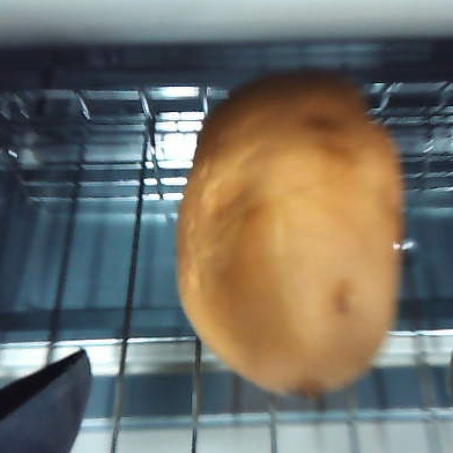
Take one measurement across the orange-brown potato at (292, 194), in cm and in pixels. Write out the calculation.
Real size ≈ 8.9 cm
Endpoints: (292, 72), (292, 393)
Size in the image = 393 - 72 = 321 px
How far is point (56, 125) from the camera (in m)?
0.234
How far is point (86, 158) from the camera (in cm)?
24.5
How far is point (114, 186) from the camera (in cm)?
25.0
